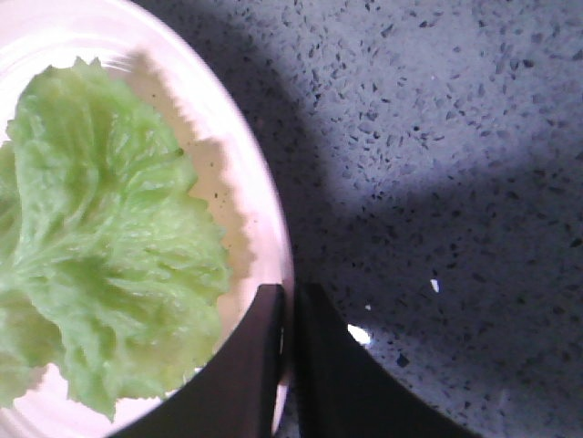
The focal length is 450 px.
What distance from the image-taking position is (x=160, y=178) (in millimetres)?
147

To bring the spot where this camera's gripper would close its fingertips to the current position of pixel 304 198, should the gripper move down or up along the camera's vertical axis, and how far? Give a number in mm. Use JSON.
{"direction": "up", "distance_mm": 32}

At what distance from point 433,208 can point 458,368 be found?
47 millimetres

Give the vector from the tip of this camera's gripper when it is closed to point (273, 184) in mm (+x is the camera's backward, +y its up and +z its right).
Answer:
(-17, 36, -5)

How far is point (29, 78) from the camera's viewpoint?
17.2 centimetres

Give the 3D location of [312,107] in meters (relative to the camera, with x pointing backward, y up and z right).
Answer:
(-0.143, 0.031, 0.007)

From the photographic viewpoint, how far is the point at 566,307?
4.71 inches

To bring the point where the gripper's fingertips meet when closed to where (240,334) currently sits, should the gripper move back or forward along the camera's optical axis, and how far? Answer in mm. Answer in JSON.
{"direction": "back", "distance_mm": 31}

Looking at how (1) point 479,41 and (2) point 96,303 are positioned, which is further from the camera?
(2) point 96,303

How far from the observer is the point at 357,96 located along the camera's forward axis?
0.137 meters

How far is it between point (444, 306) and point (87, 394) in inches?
4.73

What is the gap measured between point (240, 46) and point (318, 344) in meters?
0.105

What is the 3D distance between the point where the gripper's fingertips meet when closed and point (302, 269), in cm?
3.0

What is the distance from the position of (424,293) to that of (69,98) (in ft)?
0.423

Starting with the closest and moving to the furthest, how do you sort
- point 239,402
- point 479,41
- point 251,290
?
point 239,402 → point 479,41 → point 251,290

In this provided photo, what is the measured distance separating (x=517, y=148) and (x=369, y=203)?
43mm

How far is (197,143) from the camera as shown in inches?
5.93

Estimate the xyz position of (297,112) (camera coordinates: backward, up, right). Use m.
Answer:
(-0.146, 0.030, 0.002)

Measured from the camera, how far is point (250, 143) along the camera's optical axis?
5.36 inches

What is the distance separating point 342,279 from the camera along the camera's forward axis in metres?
0.145

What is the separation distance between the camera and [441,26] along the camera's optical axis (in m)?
0.126

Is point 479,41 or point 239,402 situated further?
point 479,41

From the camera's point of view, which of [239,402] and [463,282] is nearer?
[239,402]

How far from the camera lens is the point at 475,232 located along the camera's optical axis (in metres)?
0.128

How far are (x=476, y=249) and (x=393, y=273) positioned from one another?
2.5cm

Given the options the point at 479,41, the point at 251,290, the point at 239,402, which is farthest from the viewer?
the point at 251,290

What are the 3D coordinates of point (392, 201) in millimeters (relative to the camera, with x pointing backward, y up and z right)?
(-137, 1, 31)
